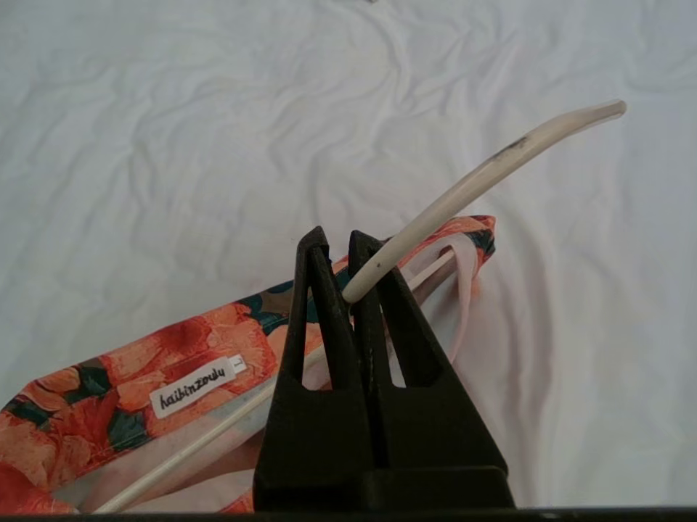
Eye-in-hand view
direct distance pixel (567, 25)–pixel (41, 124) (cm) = 68.1
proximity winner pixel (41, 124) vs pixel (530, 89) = pixel (530, 89)
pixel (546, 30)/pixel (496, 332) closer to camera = pixel (496, 332)
